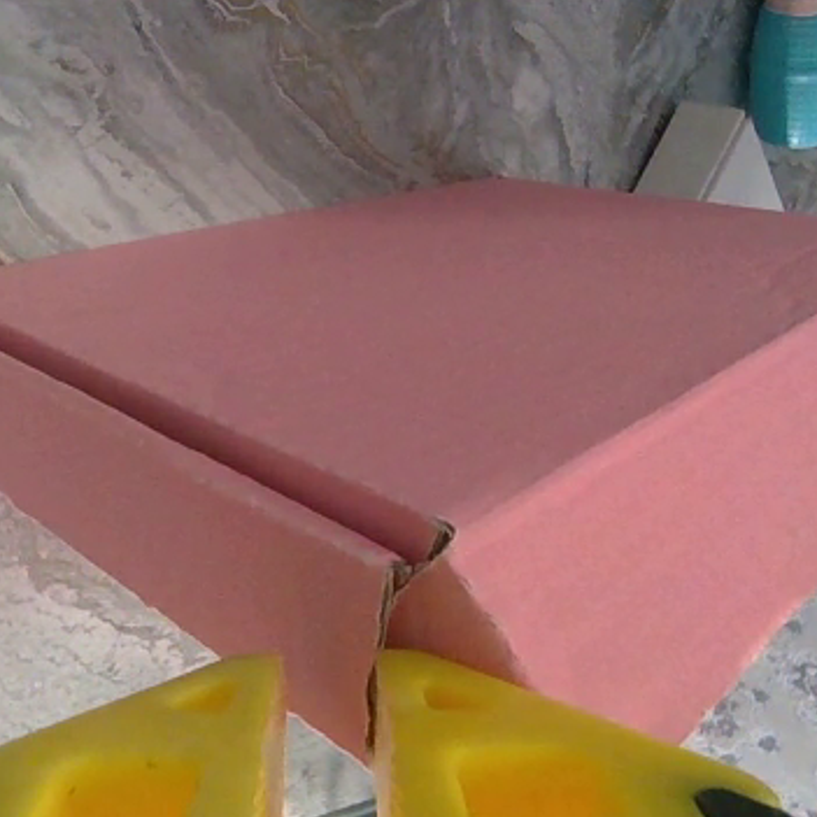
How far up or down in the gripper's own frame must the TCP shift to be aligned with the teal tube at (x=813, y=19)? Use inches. You'd move 1.5 inches up.
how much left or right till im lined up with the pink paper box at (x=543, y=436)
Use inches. Estimate: 1.0 inches right.
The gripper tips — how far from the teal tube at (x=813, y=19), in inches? About 15.2 inches straight-line.
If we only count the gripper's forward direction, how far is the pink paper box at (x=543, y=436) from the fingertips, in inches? Estimated 1.0 inches.
